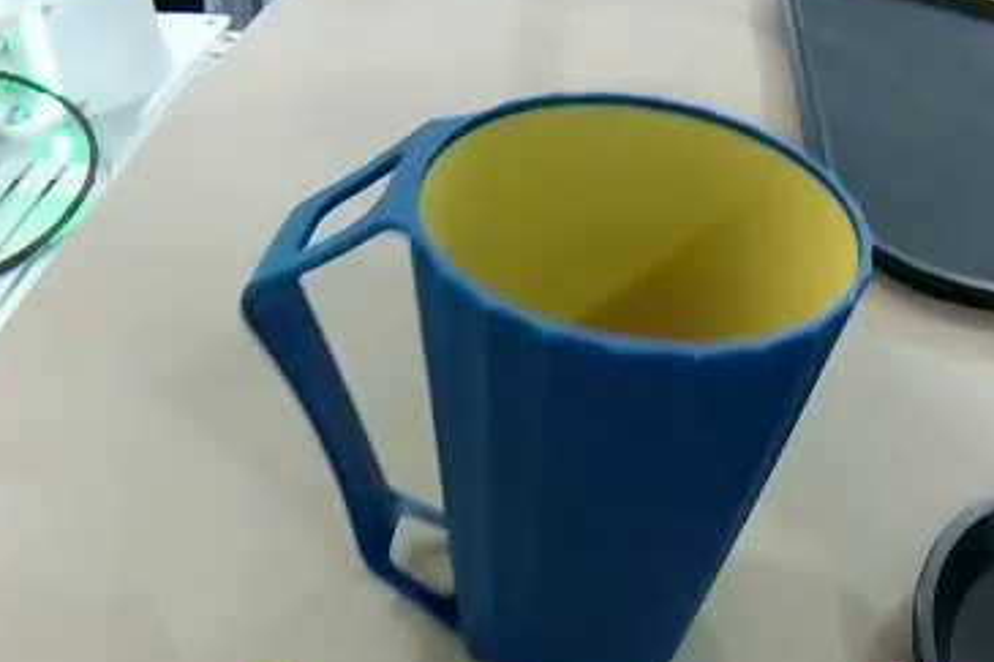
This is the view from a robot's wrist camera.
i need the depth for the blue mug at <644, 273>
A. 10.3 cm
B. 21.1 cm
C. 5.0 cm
B.

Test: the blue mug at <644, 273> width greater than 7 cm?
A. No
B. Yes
B.

